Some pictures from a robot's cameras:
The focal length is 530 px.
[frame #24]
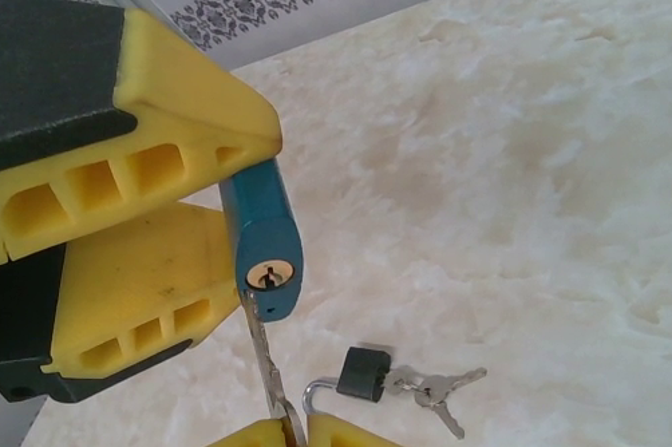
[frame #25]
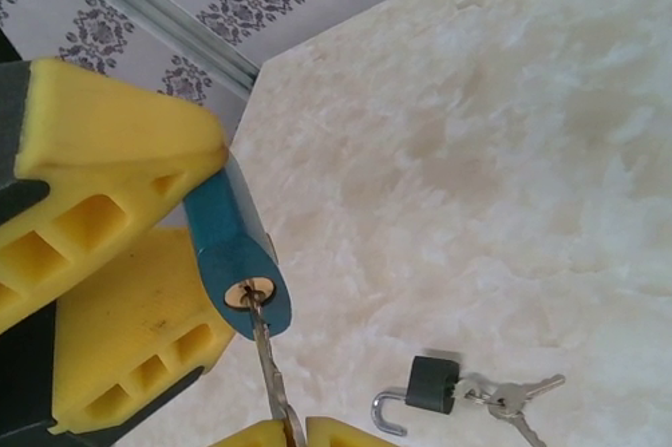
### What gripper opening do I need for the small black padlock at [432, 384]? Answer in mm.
27

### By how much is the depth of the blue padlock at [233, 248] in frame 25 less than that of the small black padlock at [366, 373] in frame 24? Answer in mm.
234

